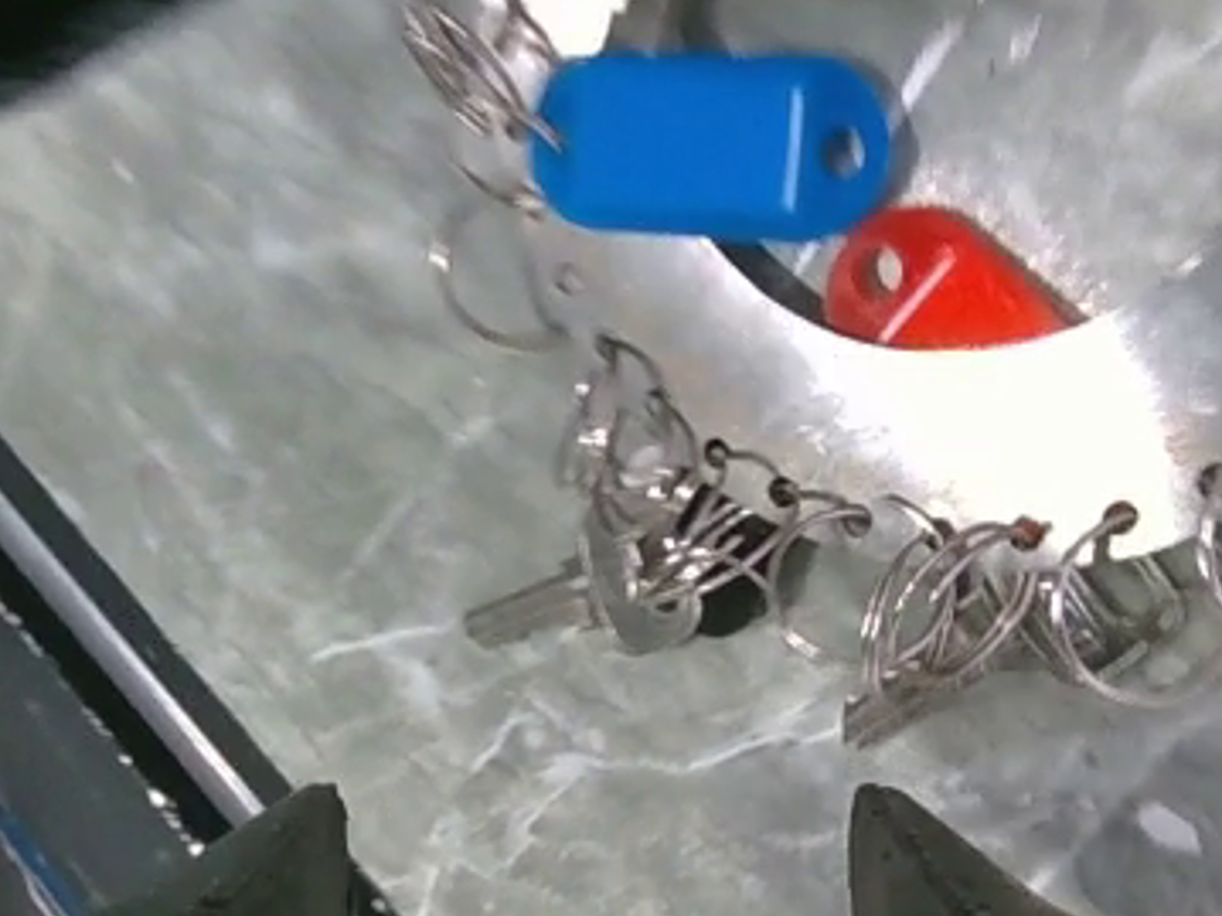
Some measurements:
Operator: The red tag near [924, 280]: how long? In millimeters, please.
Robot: About 26 millimeters.
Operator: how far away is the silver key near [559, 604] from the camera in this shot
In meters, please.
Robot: Roughly 0.219 meters from the viewpoint.
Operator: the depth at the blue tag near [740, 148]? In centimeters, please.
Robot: The blue tag near [740, 148] sits about 16.5 centimeters away.
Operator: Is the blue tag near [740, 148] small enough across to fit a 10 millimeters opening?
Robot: No
